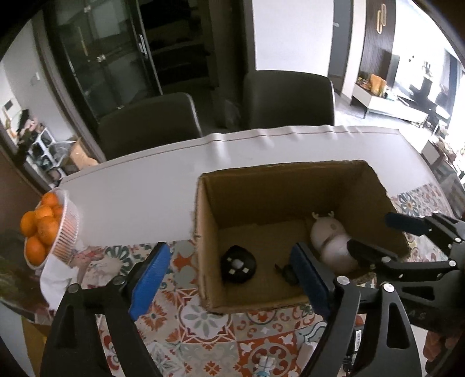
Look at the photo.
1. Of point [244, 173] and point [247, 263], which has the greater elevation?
Point [244, 173]
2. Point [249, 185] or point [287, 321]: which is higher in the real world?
Point [249, 185]
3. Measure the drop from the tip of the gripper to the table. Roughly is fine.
0.18 m
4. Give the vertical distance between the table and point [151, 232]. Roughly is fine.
0.00 m
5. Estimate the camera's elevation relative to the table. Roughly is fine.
0.30 m
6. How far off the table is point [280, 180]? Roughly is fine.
0.13 m
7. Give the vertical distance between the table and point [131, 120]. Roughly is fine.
0.08 m
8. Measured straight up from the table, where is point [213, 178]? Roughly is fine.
0.15 m
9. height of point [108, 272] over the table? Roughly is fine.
0.03 m
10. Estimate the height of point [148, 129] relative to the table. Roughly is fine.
0.04 m
